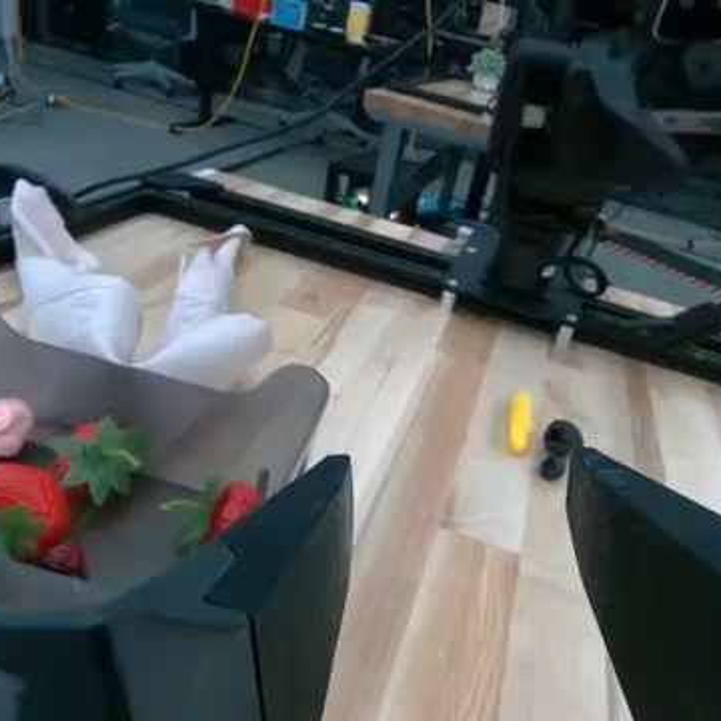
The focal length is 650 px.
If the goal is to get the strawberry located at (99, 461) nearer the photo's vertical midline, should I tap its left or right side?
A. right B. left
B. left
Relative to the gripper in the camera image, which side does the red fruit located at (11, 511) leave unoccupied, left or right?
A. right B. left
A. right
